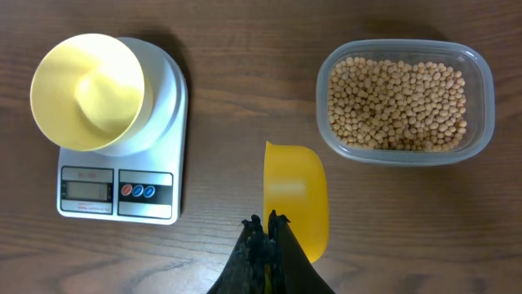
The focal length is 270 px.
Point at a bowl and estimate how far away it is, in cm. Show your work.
Position in the image: (413, 51)
Opposite edges: (316, 102), (493, 102)
Apparent span = 493 - 316 = 177 px
Physical span ≈ 16.1 cm
Depth = focal length * physical span / apparent span = 270 * 16.1 / 177 = 24.6 cm
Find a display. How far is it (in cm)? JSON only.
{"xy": [91, 191], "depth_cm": 31.6}
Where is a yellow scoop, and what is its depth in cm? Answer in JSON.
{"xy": [296, 193], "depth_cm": 10.6}
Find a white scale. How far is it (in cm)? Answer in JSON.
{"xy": [118, 180], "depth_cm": 31.4}
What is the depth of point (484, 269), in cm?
29.4
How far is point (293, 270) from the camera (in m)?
0.060
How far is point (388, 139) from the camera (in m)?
0.265
